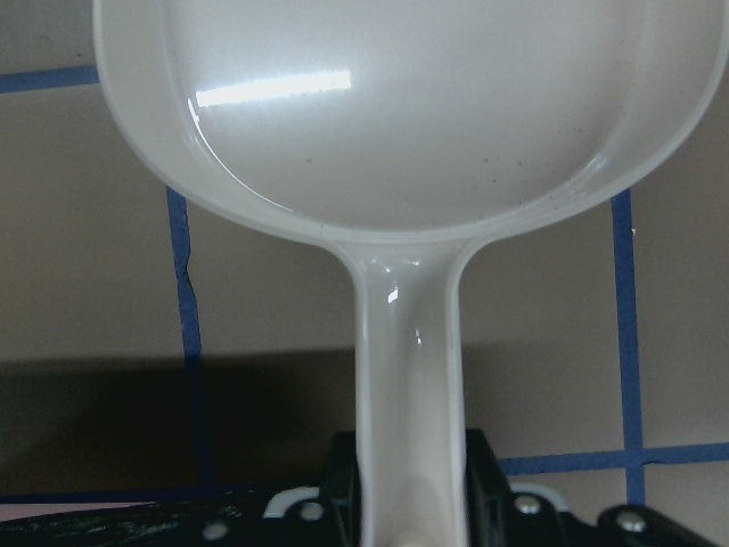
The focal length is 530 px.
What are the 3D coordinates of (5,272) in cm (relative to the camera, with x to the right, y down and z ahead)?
(-20.2, 0.0, 29.4)

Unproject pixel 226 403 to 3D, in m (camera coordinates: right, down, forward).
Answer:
(-0.077, 0.071, 0.290)

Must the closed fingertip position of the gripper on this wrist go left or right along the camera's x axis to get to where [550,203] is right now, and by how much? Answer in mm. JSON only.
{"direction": "right", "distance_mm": 64}

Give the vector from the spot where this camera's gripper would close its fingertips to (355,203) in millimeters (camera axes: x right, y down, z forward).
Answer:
(-16, -88, 67)

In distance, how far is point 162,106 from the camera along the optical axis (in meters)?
0.21

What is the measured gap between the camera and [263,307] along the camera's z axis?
0.29 meters

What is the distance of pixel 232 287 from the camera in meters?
0.29

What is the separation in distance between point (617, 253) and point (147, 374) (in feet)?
0.85

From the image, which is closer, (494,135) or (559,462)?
(494,135)

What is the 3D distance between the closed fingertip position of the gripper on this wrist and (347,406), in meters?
0.13

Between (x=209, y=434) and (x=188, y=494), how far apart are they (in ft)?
0.12

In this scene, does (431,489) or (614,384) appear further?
(614,384)

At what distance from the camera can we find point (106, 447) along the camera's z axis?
0.29 metres

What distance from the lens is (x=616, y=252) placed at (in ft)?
0.89

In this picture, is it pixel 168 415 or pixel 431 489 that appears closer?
pixel 431 489

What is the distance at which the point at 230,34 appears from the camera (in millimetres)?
225

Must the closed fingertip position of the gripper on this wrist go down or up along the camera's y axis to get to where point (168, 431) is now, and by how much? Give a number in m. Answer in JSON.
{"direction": "down", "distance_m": 0.029}

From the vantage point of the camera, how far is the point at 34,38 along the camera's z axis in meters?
0.28

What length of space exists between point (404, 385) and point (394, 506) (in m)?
0.03

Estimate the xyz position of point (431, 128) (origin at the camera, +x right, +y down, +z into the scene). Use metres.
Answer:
(0.027, -0.062, 0.225)

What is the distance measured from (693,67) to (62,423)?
34.8cm

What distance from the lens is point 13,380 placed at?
0.30m

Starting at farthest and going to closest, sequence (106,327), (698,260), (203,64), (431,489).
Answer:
(106,327), (698,260), (203,64), (431,489)

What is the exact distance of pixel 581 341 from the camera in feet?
0.91

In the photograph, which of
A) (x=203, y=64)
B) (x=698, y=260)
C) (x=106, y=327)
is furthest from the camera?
(x=106, y=327)

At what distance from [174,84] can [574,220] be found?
201 millimetres

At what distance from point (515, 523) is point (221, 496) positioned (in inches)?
8.90
